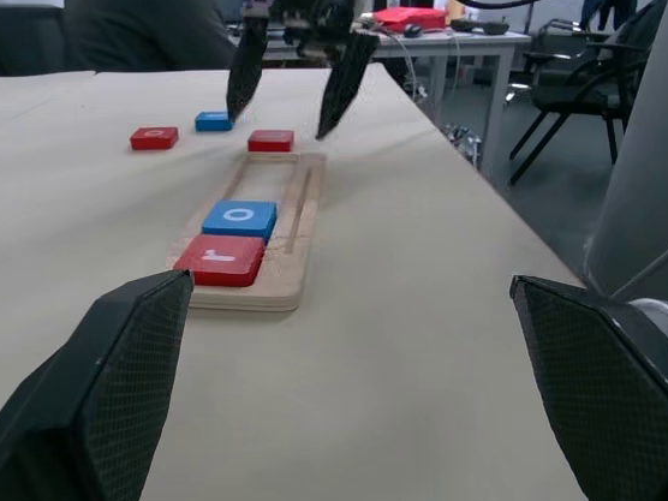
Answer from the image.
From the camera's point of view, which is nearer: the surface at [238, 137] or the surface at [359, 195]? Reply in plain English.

The surface at [359, 195] is the nearer one.

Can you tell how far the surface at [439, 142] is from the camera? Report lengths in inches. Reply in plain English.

It's 14.5 in away.

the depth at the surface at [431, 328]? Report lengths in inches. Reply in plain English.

6.9 in from the camera.

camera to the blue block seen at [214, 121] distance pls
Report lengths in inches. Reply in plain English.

Around 15.1 in.

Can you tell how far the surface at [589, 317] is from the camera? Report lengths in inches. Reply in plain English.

About 3.0 in from the camera.

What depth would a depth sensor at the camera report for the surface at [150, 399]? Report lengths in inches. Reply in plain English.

Looks like 3.0 in.

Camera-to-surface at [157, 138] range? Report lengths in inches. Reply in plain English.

Roughly 13.6 in.

